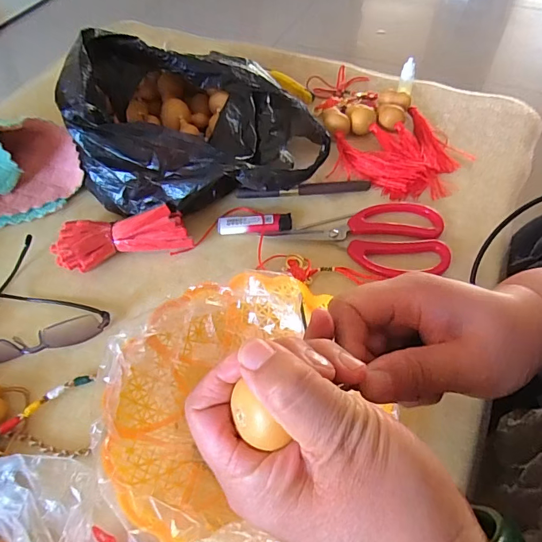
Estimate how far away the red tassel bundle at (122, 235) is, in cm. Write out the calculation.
Edge pixels: (50, 251), (183, 222)
Actual span across the view ≈ 14.3 cm
Span in the image = √((183 − 50)² + (251 − 222)²) = 136 px
Focal length ≈ 420 px
Depth = focal length × actual span / span in the image = 420 × 14.3 / 136 = 44.2 cm
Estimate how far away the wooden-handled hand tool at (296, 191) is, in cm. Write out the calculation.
Edge pixels: (236, 194), (371, 185)
Actual span across the view ≈ 15.6 cm
Span in the image = √((371 − 236)² + (194 − 185)²) = 135 px
Depth = focal length × actual span / span in the image = 420 × 15.6 / 135 = 48.5 cm
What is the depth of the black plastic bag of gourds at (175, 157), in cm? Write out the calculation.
Edge pixels: (54, 92), (331, 147)
Actual span across the view ≈ 31.8 cm
Span in the image = √((331 − 54)² + (147 − 92)²) = 282 px
Depth = focal length × actual span / span in the image = 420 × 31.8 / 282 = 47.4 cm
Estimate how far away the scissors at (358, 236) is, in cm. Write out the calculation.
Edge pixels: (267, 236), (444, 224)
Actual span across the view ≈ 18.7 cm
Span in the image = √((444 − 267)² + (236 − 224)²) = 177 px
Depth = focal length × actual span / span in the image = 420 × 18.7 / 177 = 44.4 cm
